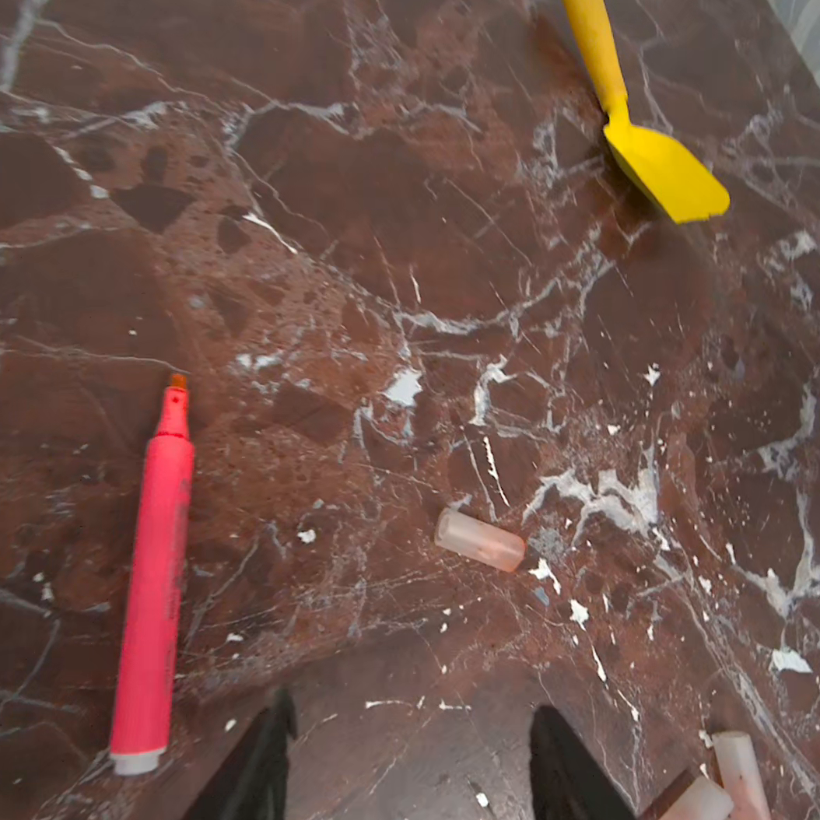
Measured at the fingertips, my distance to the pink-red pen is 4.4 inches.
